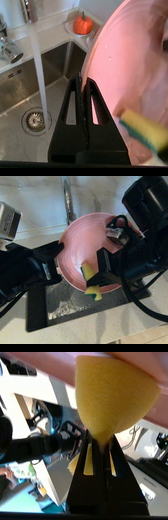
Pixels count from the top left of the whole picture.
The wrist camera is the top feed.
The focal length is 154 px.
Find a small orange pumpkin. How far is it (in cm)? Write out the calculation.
Location: (82, 24)
Opposite edges: (75, 33), (90, 17)
Apparent size = sqrt((90 - 75)**2 + (33 - 17)**2) = 22 px
Actual size ~ 8.3 cm
Depth = focal length * actual size / apparent size = 154 * 8.3 / 22 = 58.1 cm
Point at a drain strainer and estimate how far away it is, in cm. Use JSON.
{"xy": [35, 120], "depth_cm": 63.7}
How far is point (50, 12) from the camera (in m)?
0.579
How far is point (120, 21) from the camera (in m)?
0.144
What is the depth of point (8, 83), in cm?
53.3
